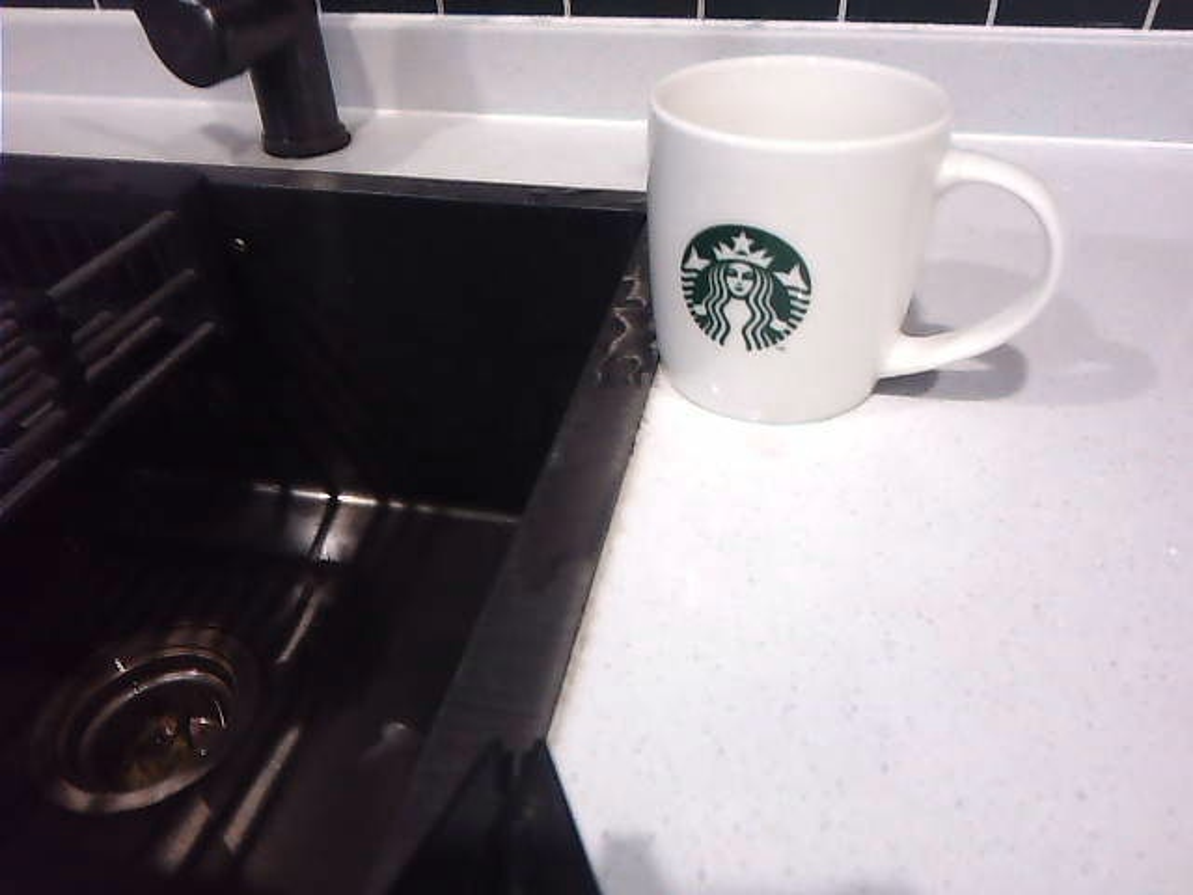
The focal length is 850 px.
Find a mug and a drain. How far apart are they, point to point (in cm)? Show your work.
Mug: at (793, 245), depth ≈ 23.0 cm
Drain: at (140, 716), depth ≈ 45.1 cm
Gap across the image ≈ 35.7 cm
Depth gap = 45.1 − 23.0 = 22.1 cm
Distance = √(gap across the image² + depth gap²) = √(35.7² + 22.1²) = 42.0 cm
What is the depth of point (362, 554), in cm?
51.1
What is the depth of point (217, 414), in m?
0.53
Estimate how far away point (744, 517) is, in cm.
24.0
